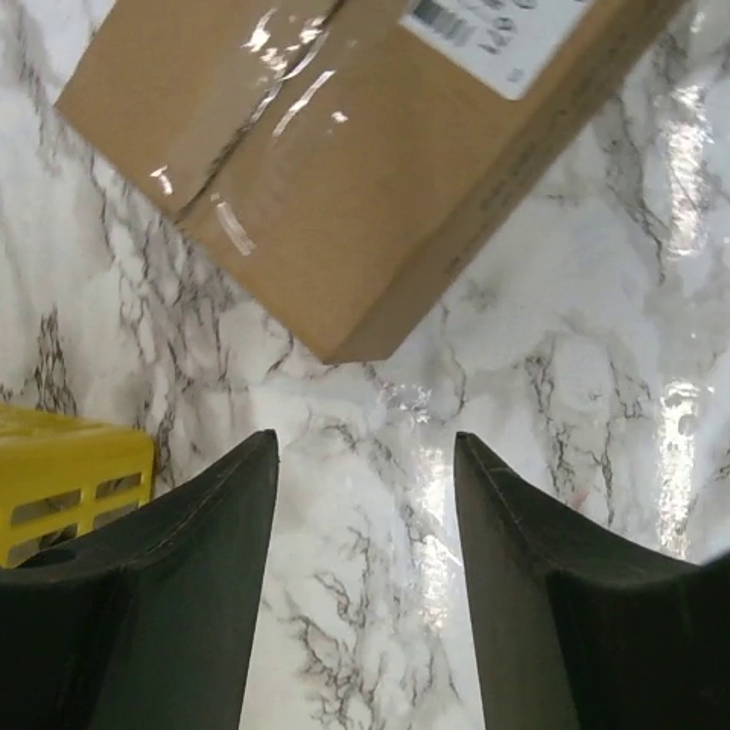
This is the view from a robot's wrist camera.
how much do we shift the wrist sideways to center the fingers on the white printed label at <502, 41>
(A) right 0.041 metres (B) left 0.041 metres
A
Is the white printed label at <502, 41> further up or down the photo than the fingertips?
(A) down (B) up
B
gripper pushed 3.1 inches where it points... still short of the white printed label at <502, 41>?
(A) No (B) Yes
B
